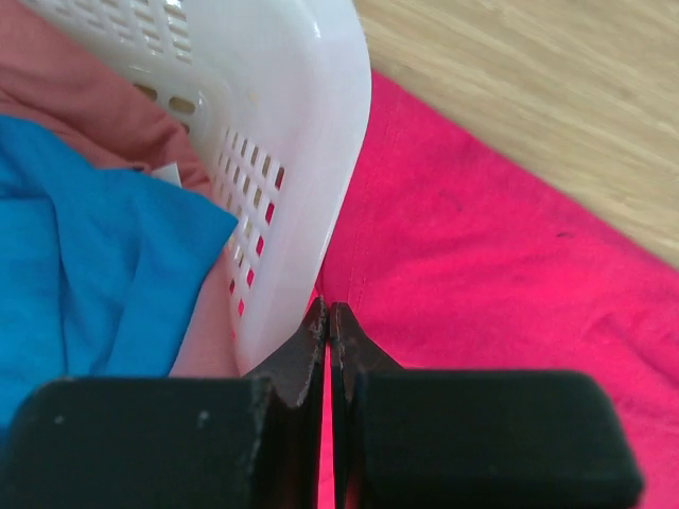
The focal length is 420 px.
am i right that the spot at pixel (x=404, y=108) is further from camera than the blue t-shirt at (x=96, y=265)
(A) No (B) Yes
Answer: (B) Yes
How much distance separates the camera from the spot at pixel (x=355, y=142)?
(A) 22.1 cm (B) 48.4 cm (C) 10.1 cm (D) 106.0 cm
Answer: (C) 10.1 cm
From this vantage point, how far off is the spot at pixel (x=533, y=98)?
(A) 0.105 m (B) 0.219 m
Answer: (B) 0.219 m
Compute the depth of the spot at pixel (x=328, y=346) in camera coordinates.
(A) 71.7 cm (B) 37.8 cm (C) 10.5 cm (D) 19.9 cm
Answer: (C) 10.5 cm
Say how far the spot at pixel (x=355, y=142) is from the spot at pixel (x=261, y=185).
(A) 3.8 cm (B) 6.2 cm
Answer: (A) 3.8 cm
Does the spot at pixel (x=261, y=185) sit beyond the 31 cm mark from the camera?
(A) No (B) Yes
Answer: (A) No
